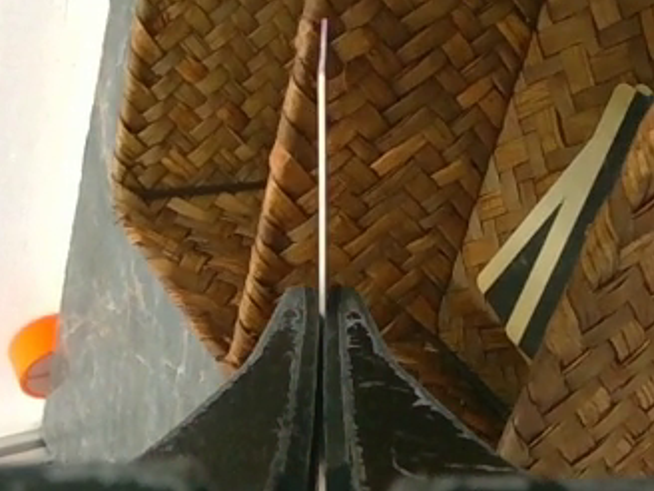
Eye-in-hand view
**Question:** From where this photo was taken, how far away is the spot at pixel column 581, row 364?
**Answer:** 0.154m.

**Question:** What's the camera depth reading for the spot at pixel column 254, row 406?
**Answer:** 0.093m.

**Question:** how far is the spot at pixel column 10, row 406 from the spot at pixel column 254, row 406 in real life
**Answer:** 0.694m.

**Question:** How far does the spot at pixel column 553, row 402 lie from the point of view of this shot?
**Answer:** 0.157m.

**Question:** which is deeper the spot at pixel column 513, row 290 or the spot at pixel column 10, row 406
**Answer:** The spot at pixel column 10, row 406.

